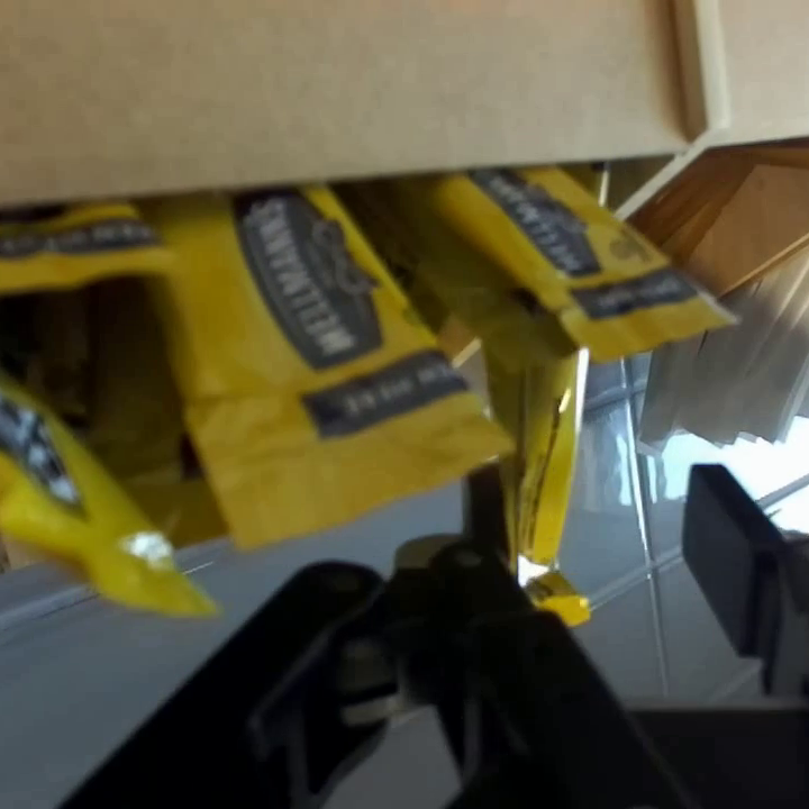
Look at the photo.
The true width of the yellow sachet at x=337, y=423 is twenty-six millimetres.
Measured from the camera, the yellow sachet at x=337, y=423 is eighty-two millimetres away.
